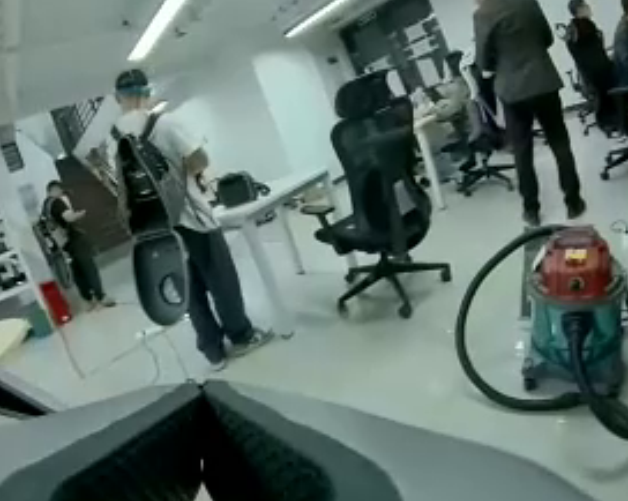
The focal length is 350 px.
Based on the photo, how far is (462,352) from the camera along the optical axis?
1.296 m

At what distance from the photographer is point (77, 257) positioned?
3041mm

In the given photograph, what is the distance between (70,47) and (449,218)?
387.9 cm

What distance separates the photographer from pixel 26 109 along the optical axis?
9.460 ft

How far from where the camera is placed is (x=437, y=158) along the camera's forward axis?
3410mm

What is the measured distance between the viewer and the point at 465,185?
3.258m

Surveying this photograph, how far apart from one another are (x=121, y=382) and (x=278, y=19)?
483.5 centimetres

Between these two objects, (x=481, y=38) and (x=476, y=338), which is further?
(x=481, y=38)

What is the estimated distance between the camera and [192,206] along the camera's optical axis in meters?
1.644

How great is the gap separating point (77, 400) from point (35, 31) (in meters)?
3.111

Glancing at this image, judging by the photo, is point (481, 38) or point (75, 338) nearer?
point (481, 38)

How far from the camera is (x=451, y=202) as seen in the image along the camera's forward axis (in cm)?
319.9

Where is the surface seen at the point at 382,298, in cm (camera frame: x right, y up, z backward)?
(39.3, -27.7, -208.6)

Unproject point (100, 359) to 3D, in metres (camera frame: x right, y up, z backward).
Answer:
(-1.536, -0.864, -2.251)

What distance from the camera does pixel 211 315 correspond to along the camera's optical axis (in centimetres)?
187.0

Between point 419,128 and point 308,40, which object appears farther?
point 308,40

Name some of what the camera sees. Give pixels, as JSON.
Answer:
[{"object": "vacuum cleaner", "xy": [576, 298]}]

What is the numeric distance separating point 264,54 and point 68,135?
9.504ft
